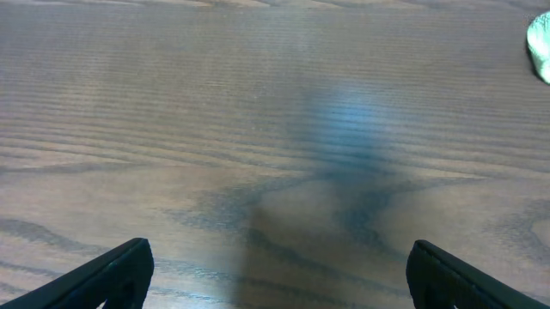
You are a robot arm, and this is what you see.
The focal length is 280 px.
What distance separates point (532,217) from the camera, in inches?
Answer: 7.4
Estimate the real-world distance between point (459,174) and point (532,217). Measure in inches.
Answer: 2.0
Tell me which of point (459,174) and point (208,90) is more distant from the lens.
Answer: point (208,90)
